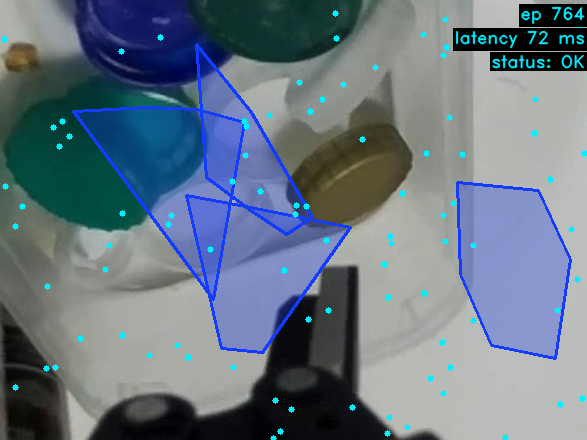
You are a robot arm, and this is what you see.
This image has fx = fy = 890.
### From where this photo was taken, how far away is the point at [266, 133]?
The point at [266, 133] sits about 10.1 inches away.

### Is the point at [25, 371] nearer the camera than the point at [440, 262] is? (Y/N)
Y

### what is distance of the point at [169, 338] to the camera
It's about 12.8 inches away.

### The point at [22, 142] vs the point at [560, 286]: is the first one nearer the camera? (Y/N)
Y

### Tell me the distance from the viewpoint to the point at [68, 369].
I'd estimate 10.4 inches.

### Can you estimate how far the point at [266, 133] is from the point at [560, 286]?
It comes to 6.9 inches.

